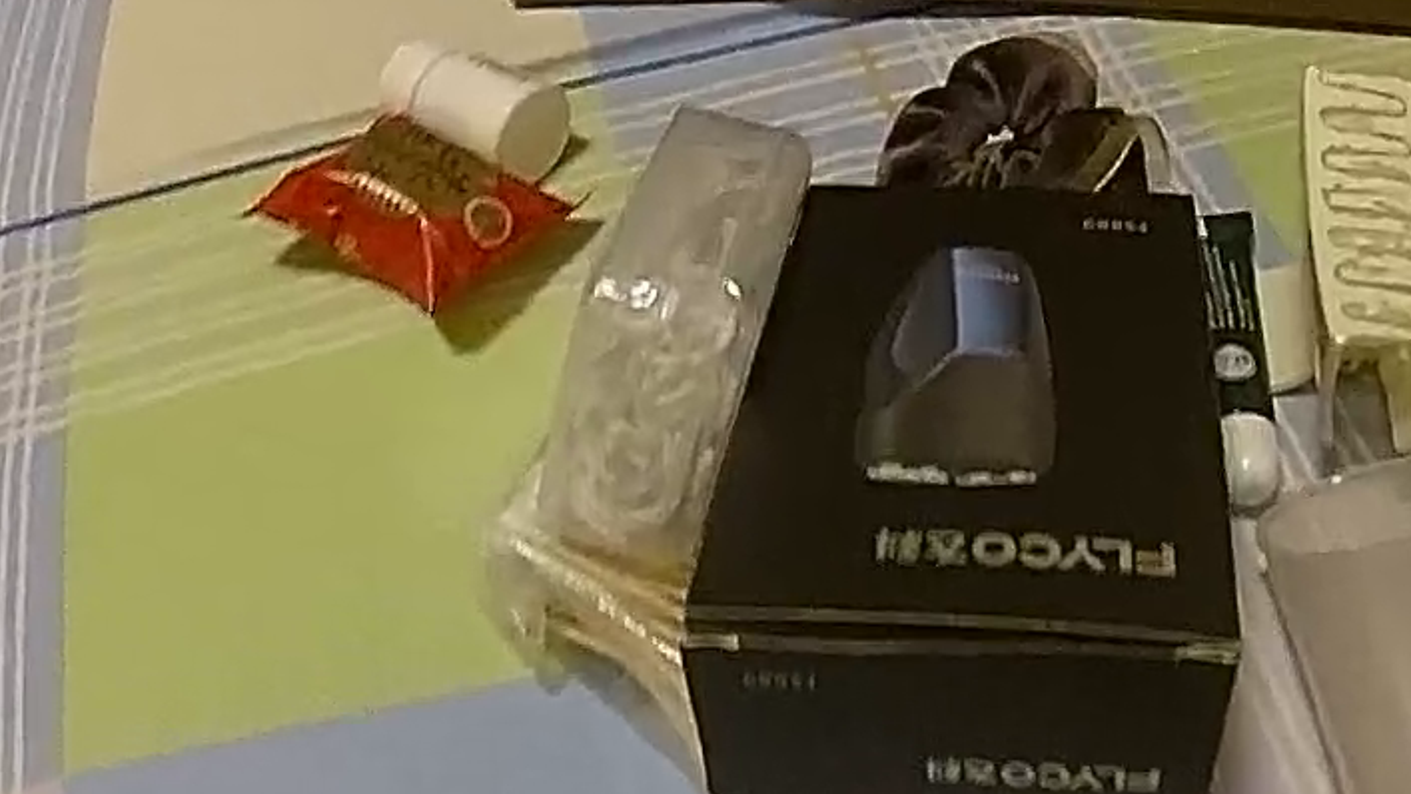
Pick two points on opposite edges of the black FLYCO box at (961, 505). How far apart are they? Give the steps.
Physical size ≈ 7.7 cm
Edges: (715, 494), (1227, 518)
Apparent size = √((1227 - 715)² + (518 - 494)²) = 513 px
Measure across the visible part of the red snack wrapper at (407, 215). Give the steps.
Physical size ≈ 3.6 cm
Edges: (372, 278), (448, 145)
Apparent size = √((448 - 372)² + (278 - 145)²) = 153 px
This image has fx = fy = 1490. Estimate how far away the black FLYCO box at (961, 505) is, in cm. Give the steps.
Depth = focal length · physical size / apparent size = 1490 · 7.7 / 513 = 22.4 cm
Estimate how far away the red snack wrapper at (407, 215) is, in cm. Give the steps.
Depth = focal length · physical size / apparent size = 1490 · 3.6 / 153 = 35.1 cm
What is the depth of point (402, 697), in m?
0.286
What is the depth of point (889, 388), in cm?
24.2
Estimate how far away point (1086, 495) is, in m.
0.218
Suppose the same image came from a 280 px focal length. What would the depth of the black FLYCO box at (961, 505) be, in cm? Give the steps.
Depth = focal length · physical size / apparent size = 280 · 7.7 / 513 = 4.2 cm
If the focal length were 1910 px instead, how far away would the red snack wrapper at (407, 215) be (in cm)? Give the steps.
Depth = focal length · physical size / apparent size = 1910 · 3.6 / 153 = 44.9 cm
